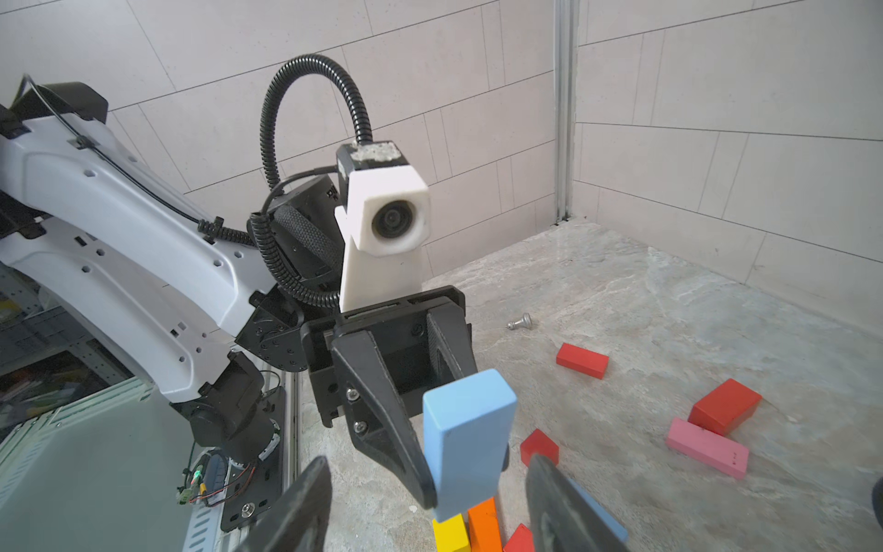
Operator: How distant is the pink block at pixel column 703, row 445 from the gripper fingertips?
Robot: It's 0.37 metres.
Operator: What's the horizontal offset of the red cube at pixel column 538, row 443 from the tool tip in this view?
Robot: Maybe 0.12 metres right.
Operator: How far past the fingertips, in the pointing direction, is the red cube at pixel column 538, row 443?
Robot: About 0.18 metres.
Operator: Left or right: which way must the jaws travel to line up with the orange block at pixel column 489, row 531?
Robot: Right.
Operator: How much reach is still needed along the approach axis to get level with the orange block at pixel column 489, row 531?
Robot: 0.11 metres forward.
Operator: How much do I need to move up or down, in my own frame, to center the gripper on the orange block at pixel column 489, row 531?
Robot: A correction of 0.24 metres down.
